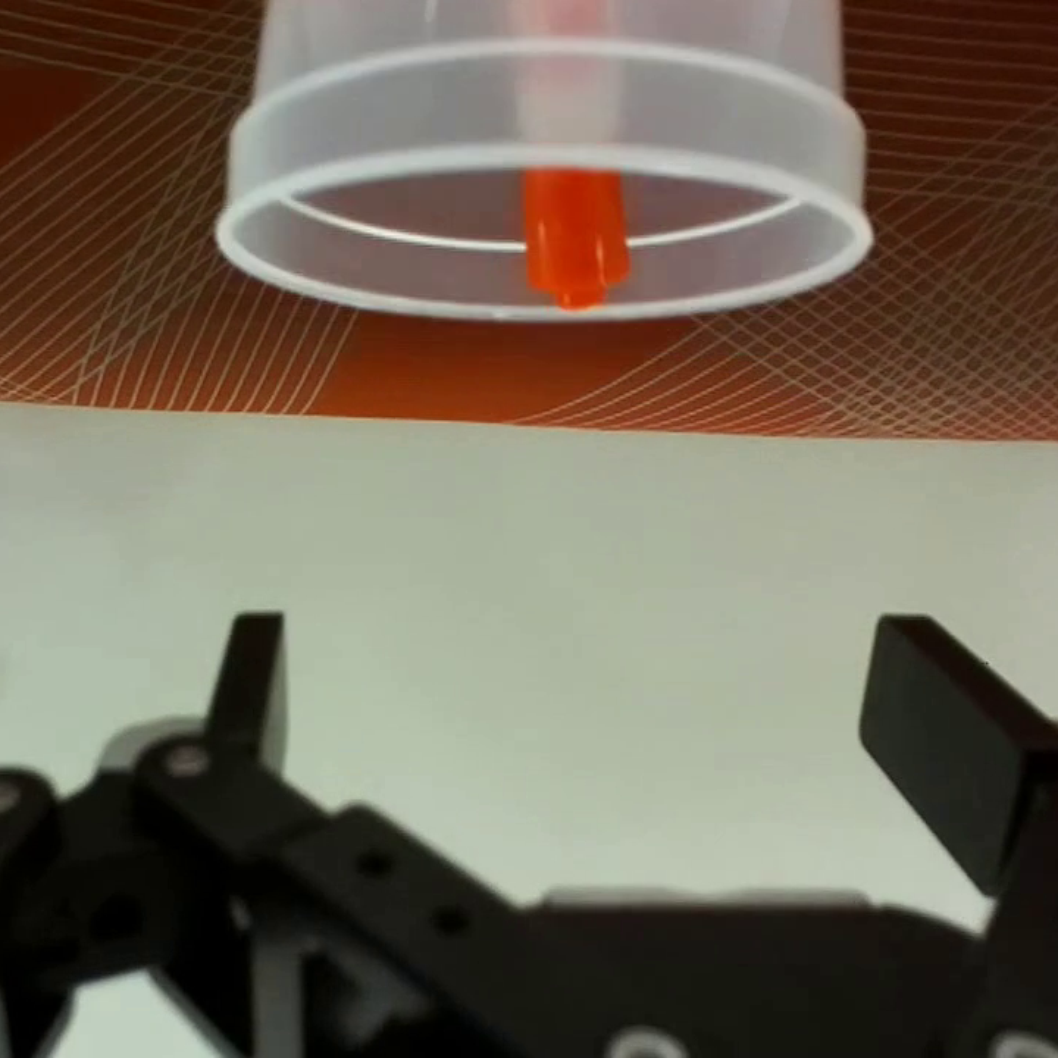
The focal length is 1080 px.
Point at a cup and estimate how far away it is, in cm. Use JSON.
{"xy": [391, 118], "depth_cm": 12.3}
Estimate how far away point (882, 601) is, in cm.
107.6
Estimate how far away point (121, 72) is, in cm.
83.8
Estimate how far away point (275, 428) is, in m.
1.005
